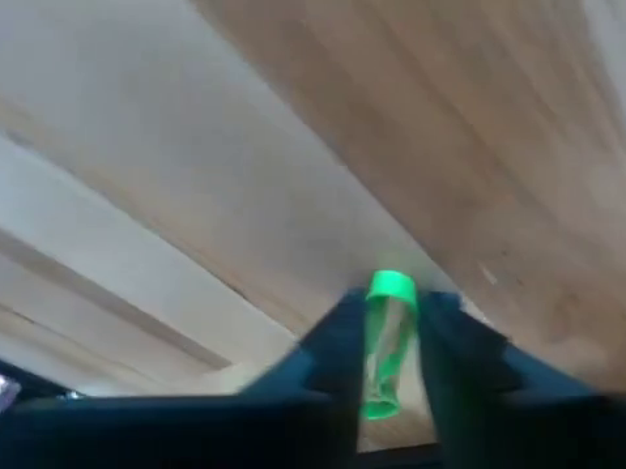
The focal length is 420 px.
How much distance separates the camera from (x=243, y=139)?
0.077 metres

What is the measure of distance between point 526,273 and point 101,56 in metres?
0.090

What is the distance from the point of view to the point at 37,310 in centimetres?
14.7

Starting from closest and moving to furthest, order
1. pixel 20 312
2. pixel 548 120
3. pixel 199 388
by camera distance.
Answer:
pixel 548 120 → pixel 20 312 → pixel 199 388

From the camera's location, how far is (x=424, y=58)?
6.0 cm

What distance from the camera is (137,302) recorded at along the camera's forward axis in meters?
0.130

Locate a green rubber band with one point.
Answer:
(387,332)

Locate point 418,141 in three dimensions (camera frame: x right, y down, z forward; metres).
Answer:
(0.018, -0.015, 0.069)

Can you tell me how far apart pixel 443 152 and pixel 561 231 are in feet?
0.100

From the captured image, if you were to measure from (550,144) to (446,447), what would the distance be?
0.196 ft

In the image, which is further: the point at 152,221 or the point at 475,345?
the point at 152,221

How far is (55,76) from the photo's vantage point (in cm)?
7.7

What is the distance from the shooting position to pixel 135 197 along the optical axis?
9.6 cm

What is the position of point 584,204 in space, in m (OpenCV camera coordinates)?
(0.048, -0.005, 0.070)

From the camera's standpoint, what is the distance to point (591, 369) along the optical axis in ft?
0.357

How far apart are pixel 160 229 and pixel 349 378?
60 mm

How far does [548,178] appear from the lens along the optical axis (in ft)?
0.223

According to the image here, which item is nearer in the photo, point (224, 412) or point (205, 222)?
point (224, 412)
